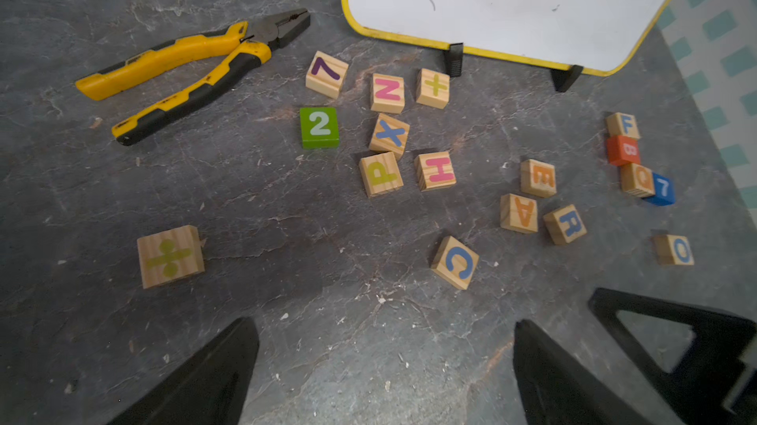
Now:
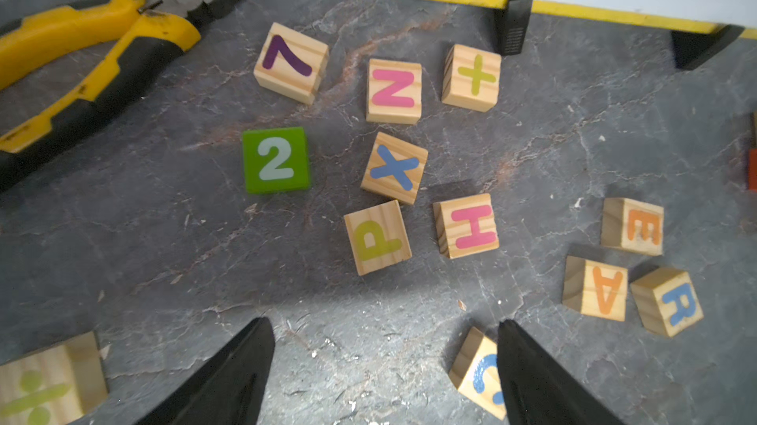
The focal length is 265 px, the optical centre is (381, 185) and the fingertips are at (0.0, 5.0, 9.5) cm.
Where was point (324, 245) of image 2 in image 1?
[346, 182]
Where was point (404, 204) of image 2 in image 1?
[397, 154]
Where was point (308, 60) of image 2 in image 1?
[337, 71]
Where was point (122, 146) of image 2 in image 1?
[219, 116]
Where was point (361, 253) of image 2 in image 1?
[372, 180]
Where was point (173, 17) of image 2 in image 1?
[261, 44]
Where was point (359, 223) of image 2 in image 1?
[370, 163]
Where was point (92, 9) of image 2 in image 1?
[215, 37]
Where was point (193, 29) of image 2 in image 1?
[269, 52]
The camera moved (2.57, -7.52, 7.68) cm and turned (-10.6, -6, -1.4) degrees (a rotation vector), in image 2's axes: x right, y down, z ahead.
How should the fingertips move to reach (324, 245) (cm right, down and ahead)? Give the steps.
Same point in image 1: (346, 182)
Lens distortion: small
Without the rotation = (346, 182) rotated by (10.6, 6, 1.4) degrees = (374, 132)
Shift in y = 132 - 245 = -113 px
Pixels from centre = 132 - 185 = -53 px
Depth = (focal length * move down - pixels from centre * move ahead) / shift = (265 * (-7.52) - (-53) * 7.68) / (-113) = (-1992.8 - (-407.04)) / (-113) = -1585.76 / (-113) = 14.0 cm
Right of the camera ~ -3.0 cm
Down from the camera ~ 3.0 cm
From the fingertips = (right, down, depth) - fingertips = (-3.0, 3.0, 14.0) - (0.0, 5.0, 9.5) = (-3.0, -2.0, 4.5) cm
If I closed now, would that point be between the fingertips? no
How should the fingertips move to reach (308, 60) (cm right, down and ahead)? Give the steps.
Same point in image 1: (337, 71)
Lens distortion: small
Without the rotation = (337, 71) rotated by (10.6, 6, 1.4) degrees = (366, 8)
Shift in x = 366 - 308 = 58 px
Pixels from centre = 366 - 381 = -15 px
Depth = (focal length * move right - pixels from centre * move ahead) / shift = (265 * 2.57 - (-15) * 7.68) / 58 = (681.05 - (-115.2)) / 58 = 796.25 / 58 = 13.7 cm
Right of the camera ~ -3.8 cm
Down from the camera ~ -6.1 cm
From the fingertips = (right, down, depth) - fingertips = (-3.8, -6.1, 13.7) - (0.0, 5.0, 9.5) = (-3.8, -11.1, 4.2) cm
If I closed now, would that point be between the fingertips? no
